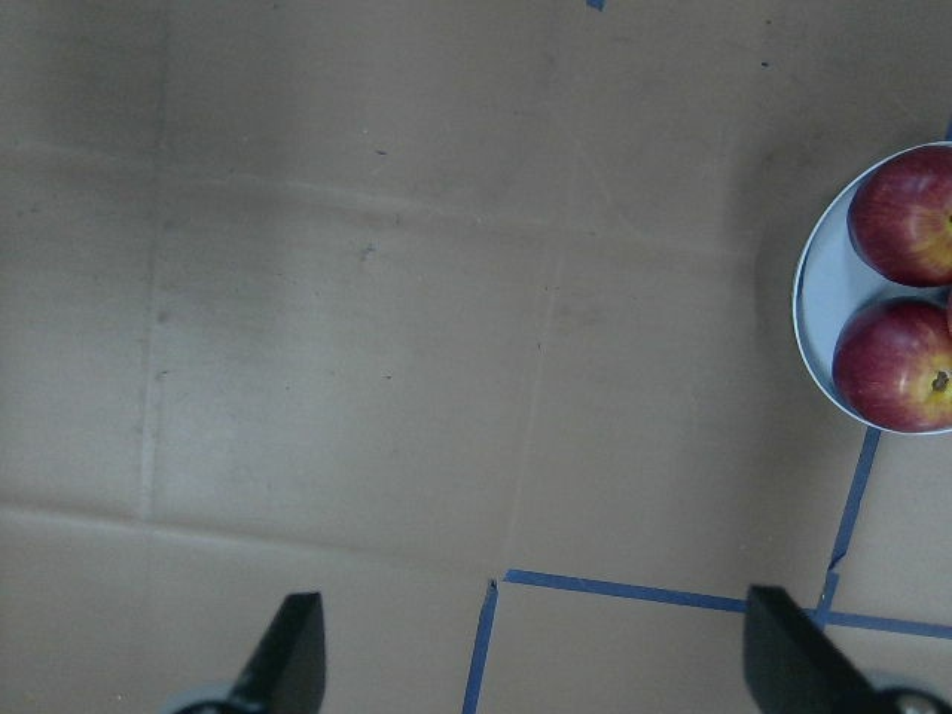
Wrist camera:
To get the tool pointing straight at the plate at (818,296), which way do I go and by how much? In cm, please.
Right by 20.3 cm, up by 6.8 cm.
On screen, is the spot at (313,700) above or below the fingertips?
Below.
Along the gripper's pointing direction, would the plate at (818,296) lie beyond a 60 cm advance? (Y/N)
N.
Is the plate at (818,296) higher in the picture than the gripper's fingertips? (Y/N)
Y.
